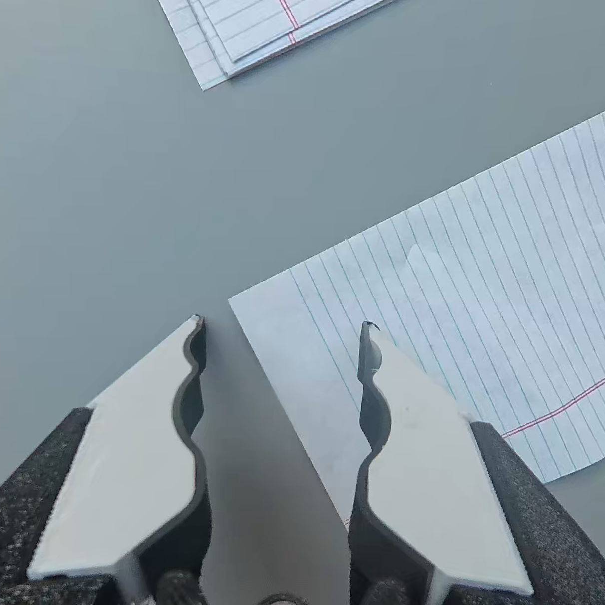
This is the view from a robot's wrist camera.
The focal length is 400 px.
Operator: Point x=402, y=372 is how far from point x=242, y=414 (inches)?
Robot: 2.8 inches
Operator: How far back from the lens is point x=402, y=372 (inches)?
Robot: 4.2 inches
Operator: depth of point x=568, y=51
Use inches.
Robot: 7.3 inches
Operator: I'd like the distance from the camera to point x=242, y=414. Use inches.
Robot: 5.9 inches
Operator: Is point x=555, y=266 set back farther from the camera than point x=108, y=252? (yes/no)
Robot: yes
Operator: How far does point x=130, y=504 lie from the point of view of this shot (inches)?
Robot: 2.5 inches
Operator: what depth is point x=80, y=135 at
Use inches.
Robot: 6.0 inches
